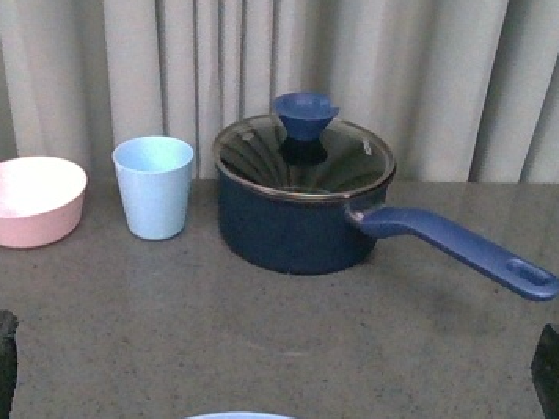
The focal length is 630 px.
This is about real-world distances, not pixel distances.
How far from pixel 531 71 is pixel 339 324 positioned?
0.352 metres

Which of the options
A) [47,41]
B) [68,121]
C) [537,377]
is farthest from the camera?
[68,121]

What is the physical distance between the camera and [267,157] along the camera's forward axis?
1.921 ft

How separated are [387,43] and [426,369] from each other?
1.103 ft

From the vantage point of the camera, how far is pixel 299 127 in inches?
22.41

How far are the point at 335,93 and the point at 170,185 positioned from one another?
232mm

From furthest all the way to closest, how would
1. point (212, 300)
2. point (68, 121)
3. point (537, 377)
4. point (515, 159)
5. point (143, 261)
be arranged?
1. point (515, 159)
2. point (68, 121)
3. point (143, 261)
4. point (212, 300)
5. point (537, 377)

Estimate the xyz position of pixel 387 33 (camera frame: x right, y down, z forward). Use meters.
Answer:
(0.108, -0.179, 0.645)

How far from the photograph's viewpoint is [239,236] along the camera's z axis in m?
0.577

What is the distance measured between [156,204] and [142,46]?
0.166 meters

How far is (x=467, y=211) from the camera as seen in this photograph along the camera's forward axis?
0.690 metres

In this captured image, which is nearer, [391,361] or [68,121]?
[391,361]

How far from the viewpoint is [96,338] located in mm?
483

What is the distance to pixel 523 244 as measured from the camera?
640 mm

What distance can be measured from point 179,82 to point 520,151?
390 mm

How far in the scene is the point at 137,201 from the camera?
1.898 ft

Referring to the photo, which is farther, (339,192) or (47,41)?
(47,41)

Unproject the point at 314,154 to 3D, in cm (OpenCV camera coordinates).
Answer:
(3.2, -5.1, 58.9)

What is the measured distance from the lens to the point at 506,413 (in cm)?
45.3

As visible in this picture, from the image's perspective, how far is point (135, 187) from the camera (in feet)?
1.866

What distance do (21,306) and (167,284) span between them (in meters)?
0.125

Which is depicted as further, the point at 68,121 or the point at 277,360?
the point at 68,121

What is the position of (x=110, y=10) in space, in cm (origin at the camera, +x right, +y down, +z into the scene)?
(-16.6, -19.6, 59.9)
